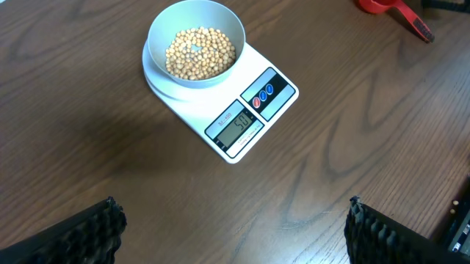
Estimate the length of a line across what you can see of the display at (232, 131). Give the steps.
Physical size ≈ 5.1 cm
Edge pixels: (222, 142), (247, 117)
Apparent size = √((247 − 222)² + (142 − 117)²) = 35 px
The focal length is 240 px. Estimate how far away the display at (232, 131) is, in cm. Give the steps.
Distance = focal length × physical size / apparent size = 240 × 5.1 / 35 = 35.0 cm
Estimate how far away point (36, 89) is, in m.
0.353
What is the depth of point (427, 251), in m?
0.061
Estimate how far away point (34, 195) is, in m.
0.312
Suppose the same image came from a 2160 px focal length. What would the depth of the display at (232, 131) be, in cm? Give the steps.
Distance = focal length × physical size / apparent size = 2160 × 5.1 / 35 = 314.7 cm
